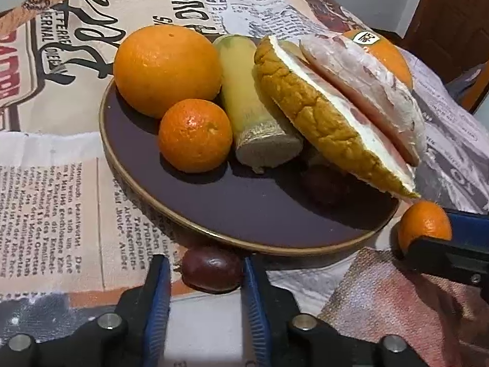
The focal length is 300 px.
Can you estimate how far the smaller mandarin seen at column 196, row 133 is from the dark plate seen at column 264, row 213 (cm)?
About 5.0 centimeters
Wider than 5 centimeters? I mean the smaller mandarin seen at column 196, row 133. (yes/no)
No
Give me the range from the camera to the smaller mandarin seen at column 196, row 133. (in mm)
About 137 millimeters
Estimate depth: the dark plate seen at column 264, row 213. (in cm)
About 14.4 centimeters
